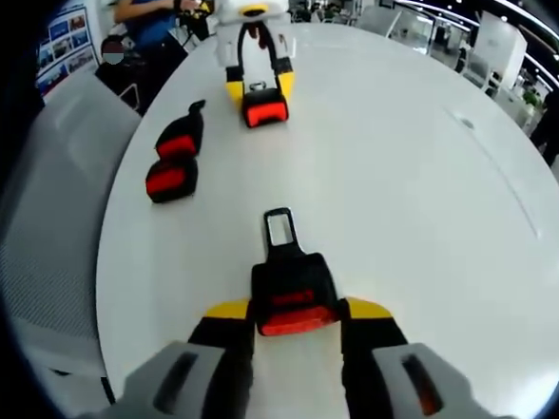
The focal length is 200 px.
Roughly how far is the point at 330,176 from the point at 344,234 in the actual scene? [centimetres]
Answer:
roughly 5.9 centimetres
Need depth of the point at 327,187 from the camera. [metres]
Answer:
roughly 0.172 metres
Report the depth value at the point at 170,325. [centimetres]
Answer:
roughly 12.0 centimetres
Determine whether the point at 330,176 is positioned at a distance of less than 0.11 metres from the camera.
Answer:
no
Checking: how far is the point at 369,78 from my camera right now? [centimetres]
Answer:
roughly 30.7 centimetres
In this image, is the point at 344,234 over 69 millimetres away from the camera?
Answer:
yes
